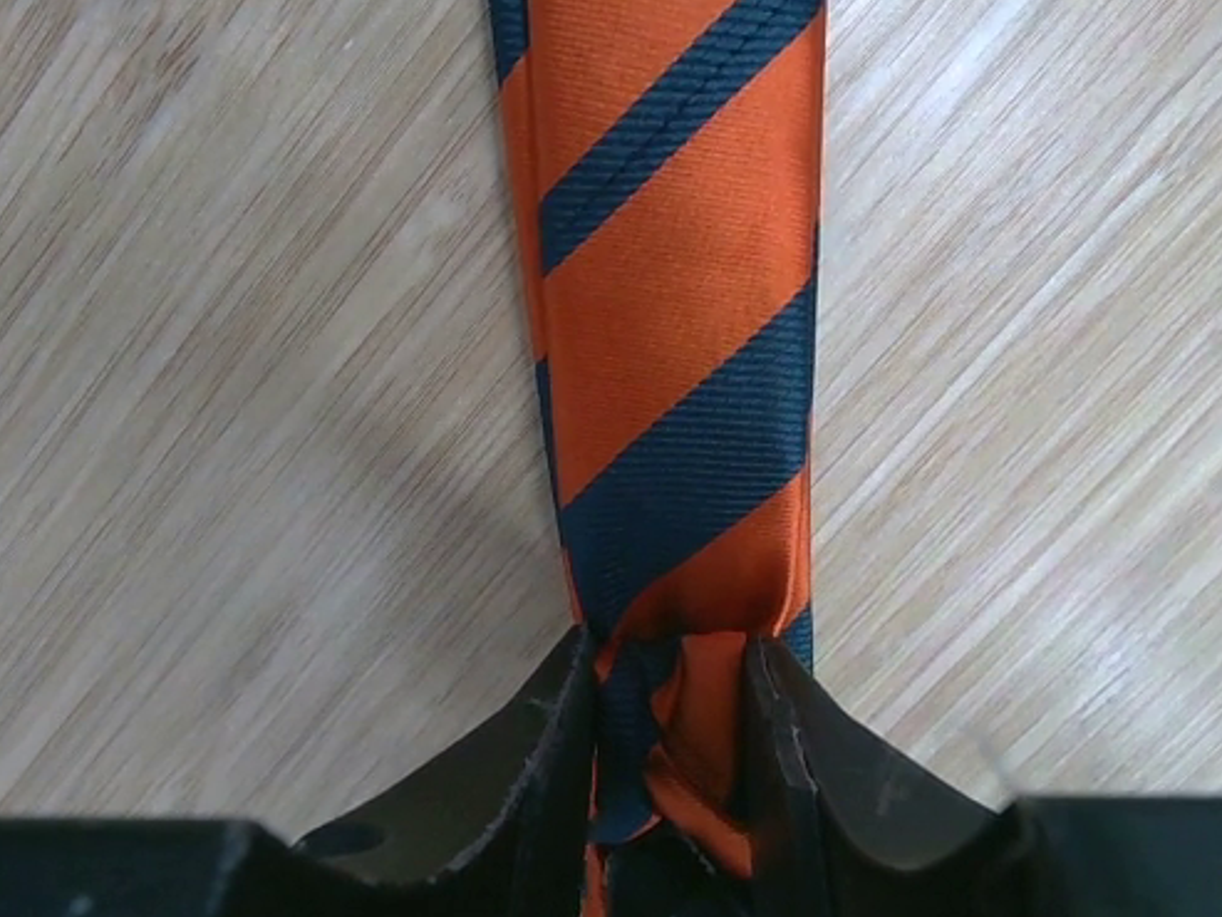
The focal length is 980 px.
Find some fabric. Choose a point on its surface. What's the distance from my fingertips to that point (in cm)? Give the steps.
Where the fingertips would meet: pixel (671, 628), depth ≈ 14.9 cm
Fabric: pixel (655, 33), depth ≈ 11.6 cm
Forward = object depth - fingertip depth = 11.6 - 14.9 = -3.3 cm
Right of the fingertips ≈ -0.1 cm
Down from the fingertips ≈ -7.5 cm
Straight-line distance = √(forward² + right² + down²) = √((-3.3)² + (-0.1)² + (-7.5)²) = 8.2 cm
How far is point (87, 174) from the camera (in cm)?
11.3
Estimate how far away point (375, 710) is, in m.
0.150
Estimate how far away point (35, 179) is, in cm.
11.2
